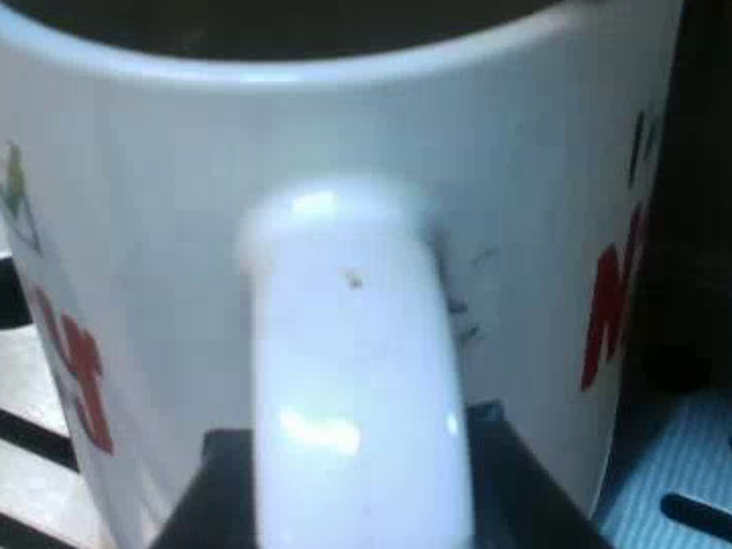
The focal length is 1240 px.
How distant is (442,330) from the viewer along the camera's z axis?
4.01 inches

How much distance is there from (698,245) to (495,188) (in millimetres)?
103

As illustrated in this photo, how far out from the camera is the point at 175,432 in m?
0.142

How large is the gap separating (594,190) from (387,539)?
0.061 metres

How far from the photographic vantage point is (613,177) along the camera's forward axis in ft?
0.454

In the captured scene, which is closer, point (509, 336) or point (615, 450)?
point (509, 336)

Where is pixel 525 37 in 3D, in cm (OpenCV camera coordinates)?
(1.5, -2.2, 11.6)

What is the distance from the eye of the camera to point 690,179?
21.0cm

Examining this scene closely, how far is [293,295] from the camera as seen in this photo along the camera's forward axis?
10.3cm

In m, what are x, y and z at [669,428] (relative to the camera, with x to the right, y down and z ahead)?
(0.048, 0.024, 0.196)

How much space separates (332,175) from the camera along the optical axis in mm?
117

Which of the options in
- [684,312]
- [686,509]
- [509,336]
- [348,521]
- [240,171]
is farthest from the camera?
[684,312]

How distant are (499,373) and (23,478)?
86 mm

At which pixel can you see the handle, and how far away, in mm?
(360, 391), 95 mm

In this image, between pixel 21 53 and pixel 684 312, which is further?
pixel 684 312

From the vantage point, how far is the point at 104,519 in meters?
0.176

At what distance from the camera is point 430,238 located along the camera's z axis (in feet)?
0.386
